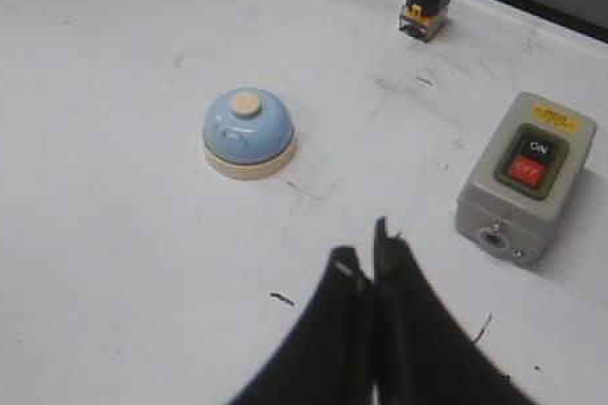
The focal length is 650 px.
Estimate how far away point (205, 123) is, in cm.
43.1
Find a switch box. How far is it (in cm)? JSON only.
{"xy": [517, 190], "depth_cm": 37.7}
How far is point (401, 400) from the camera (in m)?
0.069
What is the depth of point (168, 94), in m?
0.477
